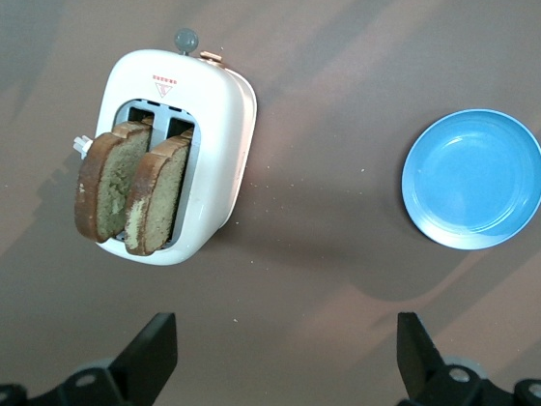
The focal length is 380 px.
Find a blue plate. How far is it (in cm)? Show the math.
Pixel: (473, 179)
Opposite edges: (473, 109), (473, 249)
Apparent span = 249 - 109 = 140 px
True span ≈ 20.1 cm
Depth = focal length × true span / apparent span = 380 × 20.1 / 140 = 54.6 cm
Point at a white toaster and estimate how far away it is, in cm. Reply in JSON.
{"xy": [217, 135], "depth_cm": 37.7}
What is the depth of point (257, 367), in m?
0.60
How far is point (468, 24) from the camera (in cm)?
50.7
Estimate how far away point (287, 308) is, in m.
0.58
